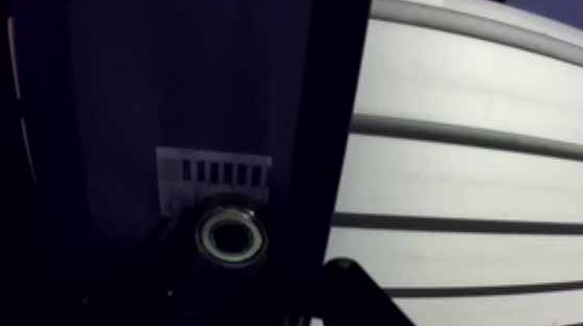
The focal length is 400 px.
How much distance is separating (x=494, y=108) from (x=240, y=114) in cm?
11.2

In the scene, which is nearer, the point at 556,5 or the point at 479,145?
the point at 556,5

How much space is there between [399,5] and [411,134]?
2.27 inches

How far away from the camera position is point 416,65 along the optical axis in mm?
157

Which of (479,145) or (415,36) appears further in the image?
(479,145)

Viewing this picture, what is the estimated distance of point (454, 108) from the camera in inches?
6.48

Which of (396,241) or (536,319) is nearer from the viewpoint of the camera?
(396,241)

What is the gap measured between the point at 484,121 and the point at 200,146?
0.413 ft

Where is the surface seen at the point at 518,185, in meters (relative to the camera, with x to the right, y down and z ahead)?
(0.117, 0.010, 0.183)

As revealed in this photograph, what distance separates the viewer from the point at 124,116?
0.519 ft

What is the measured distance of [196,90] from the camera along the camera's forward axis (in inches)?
6.07

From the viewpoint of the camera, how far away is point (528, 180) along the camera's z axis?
0.597ft

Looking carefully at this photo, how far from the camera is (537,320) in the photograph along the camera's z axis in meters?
0.237

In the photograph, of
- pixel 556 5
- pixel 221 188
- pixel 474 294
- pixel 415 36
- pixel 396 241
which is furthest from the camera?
pixel 474 294

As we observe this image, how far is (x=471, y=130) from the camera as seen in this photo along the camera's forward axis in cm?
17.2

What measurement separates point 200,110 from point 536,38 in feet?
0.498

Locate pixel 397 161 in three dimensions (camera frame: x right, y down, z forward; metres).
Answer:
(0.048, -0.001, 0.177)

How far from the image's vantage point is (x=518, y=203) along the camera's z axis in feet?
0.618

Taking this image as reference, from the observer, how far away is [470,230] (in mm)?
199

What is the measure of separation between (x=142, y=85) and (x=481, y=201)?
0.168 m

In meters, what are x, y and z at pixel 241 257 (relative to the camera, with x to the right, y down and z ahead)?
(-0.023, 0.042, 0.176)

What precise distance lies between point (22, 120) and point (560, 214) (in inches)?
11.54

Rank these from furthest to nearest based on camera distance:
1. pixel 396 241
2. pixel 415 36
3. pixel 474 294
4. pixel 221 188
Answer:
1. pixel 474 294
2. pixel 396 241
3. pixel 221 188
4. pixel 415 36
